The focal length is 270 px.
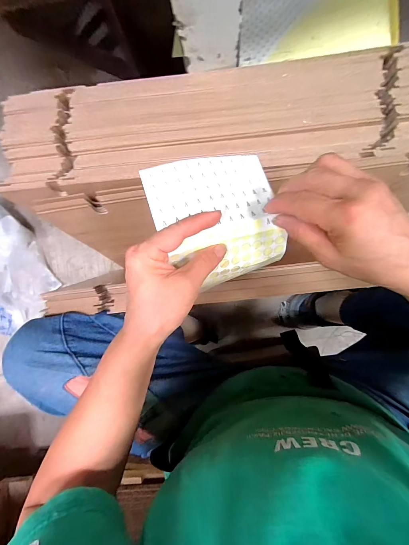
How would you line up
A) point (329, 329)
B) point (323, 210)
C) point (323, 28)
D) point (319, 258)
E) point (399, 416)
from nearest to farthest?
point (323, 210) < point (319, 258) < point (399, 416) < point (323, 28) < point (329, 329)

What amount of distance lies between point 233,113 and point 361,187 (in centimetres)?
28.4

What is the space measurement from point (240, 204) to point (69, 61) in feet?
2.83

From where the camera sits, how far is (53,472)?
0.817ft

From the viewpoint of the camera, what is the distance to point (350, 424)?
239 millimetres

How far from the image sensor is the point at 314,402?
29.2 cm

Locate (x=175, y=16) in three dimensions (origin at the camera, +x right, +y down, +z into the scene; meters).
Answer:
(-0.033, -0.292, 0.312)

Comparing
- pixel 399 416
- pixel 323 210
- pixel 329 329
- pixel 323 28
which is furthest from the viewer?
pixel 329 329

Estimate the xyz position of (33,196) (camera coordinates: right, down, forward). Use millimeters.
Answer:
(-281, -126, 451)

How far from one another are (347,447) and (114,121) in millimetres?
485

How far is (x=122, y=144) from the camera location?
421 millimetres

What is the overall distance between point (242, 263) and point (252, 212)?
0.05 meters

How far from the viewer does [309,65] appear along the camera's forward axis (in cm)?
38.9

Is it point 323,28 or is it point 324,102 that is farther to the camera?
point 323,28

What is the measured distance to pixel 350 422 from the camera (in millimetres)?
243

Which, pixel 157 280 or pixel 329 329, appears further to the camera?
pixel 329 329

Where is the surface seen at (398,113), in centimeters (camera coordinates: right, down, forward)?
(26.6, -21.8, 37.5)

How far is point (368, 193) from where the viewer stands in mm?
187

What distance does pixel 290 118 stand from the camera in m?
0.39

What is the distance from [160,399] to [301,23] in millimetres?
679

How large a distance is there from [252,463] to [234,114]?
427mm

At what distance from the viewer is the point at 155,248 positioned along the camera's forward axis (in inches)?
8.57

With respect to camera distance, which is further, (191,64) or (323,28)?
(323,28)
